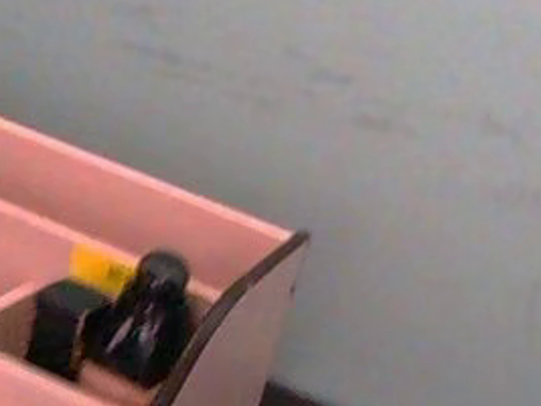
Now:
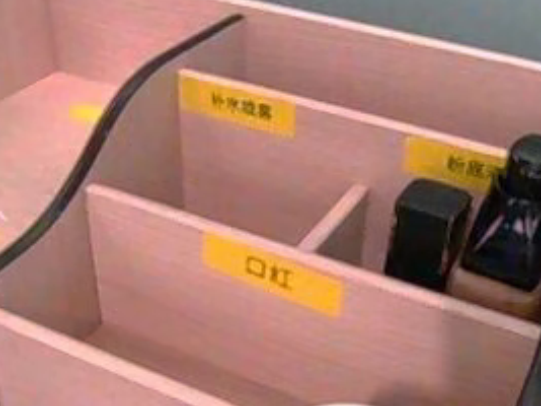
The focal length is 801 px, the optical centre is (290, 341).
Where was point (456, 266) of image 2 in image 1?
[87, 361]
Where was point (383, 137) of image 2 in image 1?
[54, 241]
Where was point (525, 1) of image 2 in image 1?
[246, 163]
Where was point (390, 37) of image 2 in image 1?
[89, 161]
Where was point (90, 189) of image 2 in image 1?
out of view
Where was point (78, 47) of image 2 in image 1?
out of view
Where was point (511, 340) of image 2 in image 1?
out of view
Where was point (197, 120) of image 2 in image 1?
out of view
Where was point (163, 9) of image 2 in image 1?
out of view
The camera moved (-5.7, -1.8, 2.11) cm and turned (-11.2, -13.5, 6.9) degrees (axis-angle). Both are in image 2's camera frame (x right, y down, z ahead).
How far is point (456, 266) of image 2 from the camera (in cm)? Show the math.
In image 1: (87, 361)
Lens distortion: small
Corrected for the turn = (87, 361) rotated by (11.2, 13.5, -6.9) degrees = (273, 217)
Shift in x = 273 - 456 = -183 px
Pixels from centre = 273 - 290 = -17 px
Depth = (focal length * move right - pixels from centre * move ahead) / shift = (801 * (-5.7) - (-17) * 2.11) / (-183) = (-4565.7 - (-35.87)) / (-183) = -4529.83 / (-183) = 24.8 cm
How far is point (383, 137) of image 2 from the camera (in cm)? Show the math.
In image 1: (54, 241)
Lens distortion: small
Corrected for the turn = (54, 241) rotated by (11.2, 13.5, -6.9) degrees = (224, 102)
Shift in x = 224 - 383 = -159 px
Pixels from centre = 224 - 290 = -66 px
Depth = (focal length * move right - pixels from centre * move ahead) / shift = (801 * (-5.7) - (-66) * 2.11) / (-159) = (-4565.7 - (-139.26)) / (-159) = -4426.44 / (-159) = 27.8 cm
